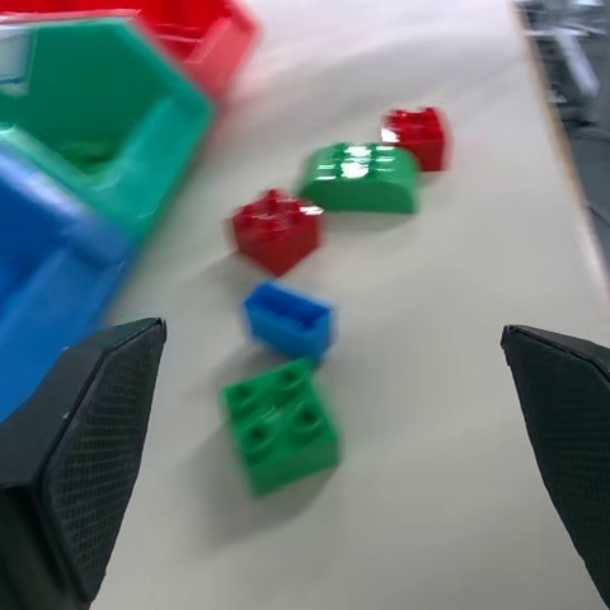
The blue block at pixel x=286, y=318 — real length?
3.6cm
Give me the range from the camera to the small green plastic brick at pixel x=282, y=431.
15.5cm
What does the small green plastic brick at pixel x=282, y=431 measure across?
2.9cm
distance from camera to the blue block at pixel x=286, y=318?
18.9cm
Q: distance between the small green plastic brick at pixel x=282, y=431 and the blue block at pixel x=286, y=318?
4.8cm
